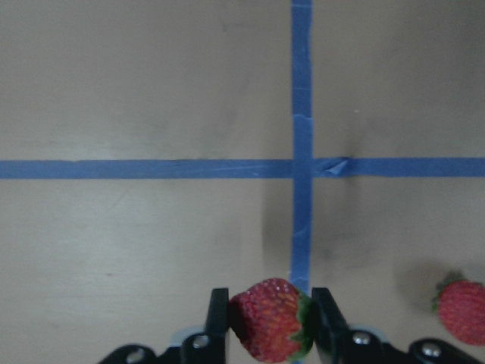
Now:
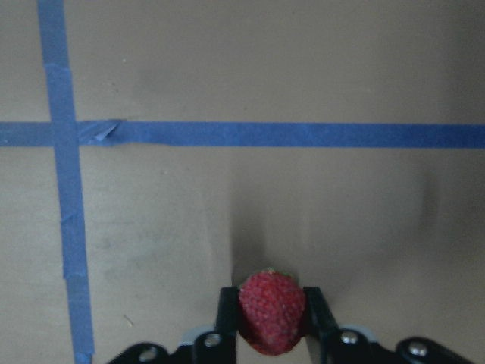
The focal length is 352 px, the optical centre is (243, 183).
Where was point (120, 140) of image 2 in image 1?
[345, 172]
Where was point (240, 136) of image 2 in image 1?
[444, 168]
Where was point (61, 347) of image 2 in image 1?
hidden
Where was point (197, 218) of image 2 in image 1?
[402, 233]
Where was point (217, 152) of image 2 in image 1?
[423, 181]
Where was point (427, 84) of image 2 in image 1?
out of view
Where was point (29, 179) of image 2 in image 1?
[271, 203]
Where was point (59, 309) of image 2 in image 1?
hidden
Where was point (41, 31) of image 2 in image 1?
[293, 90]
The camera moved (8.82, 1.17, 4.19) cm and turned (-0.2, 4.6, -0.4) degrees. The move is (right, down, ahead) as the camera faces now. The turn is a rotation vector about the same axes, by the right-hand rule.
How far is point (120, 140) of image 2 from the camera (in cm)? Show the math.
Same point in image 1: (345, 172)
Lens distortion: small
Without the rotation = (345, 172) rotated by (0.2, -4.6, 0.4) degrees = (315, 172)
Parallax in x = 315 − 120 = 195 px
Pixels from centre = 315 − 243 = 72 px
Depth = (focal length × move right − pixels from centre × move ahead) / parallax = (352 × 8.82 − 72 × 4.19) / 195 = (3104.64 − 301.68) / 195 = 2802.96 / 195 = 14.4 cm
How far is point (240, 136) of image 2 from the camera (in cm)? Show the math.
Same point in image 1: (444, 168)
Lens distortion: small
Without the rotation = (444, 168) rotated by (0.2, -4.6, 0.4) degrees = (408, 169)
Parallax in x = 408 − 240 = 168 px
Pixels from centre = 408 − 243 = 165 px
Depth = (focal length × move right − pixels from centre × move ahead) / parallax = (352 × 8.82 − 165 × 4.19) / 168 = (3104.64 − 691.35) / 168 = 2413.29 / 168 = 14.4 cm
